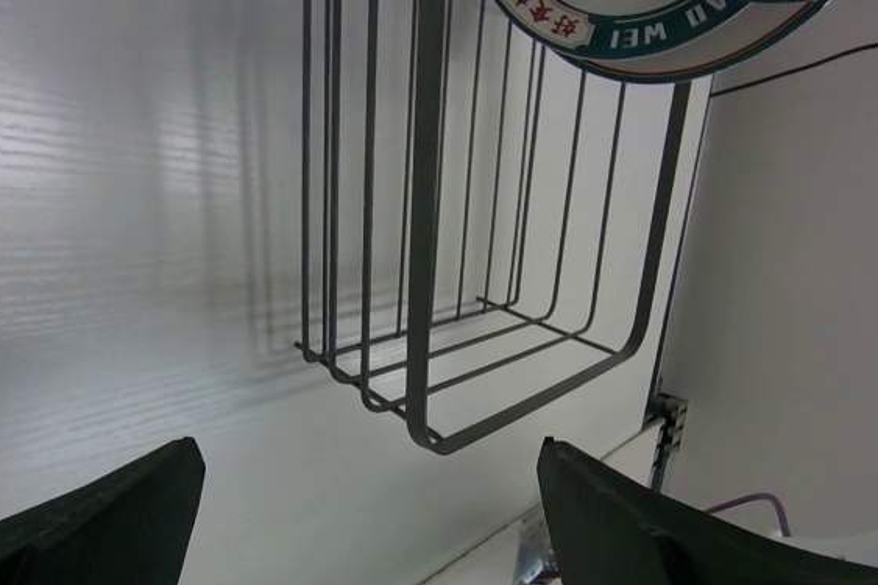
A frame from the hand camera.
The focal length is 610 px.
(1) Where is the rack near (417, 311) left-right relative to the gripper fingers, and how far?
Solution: 16 millimeters right.
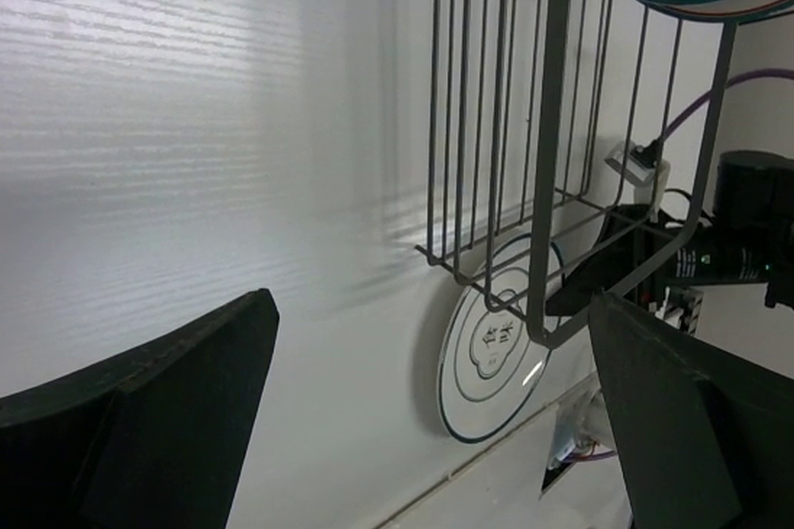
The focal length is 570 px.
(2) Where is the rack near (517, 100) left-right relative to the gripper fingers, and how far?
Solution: 54 millimeters right.
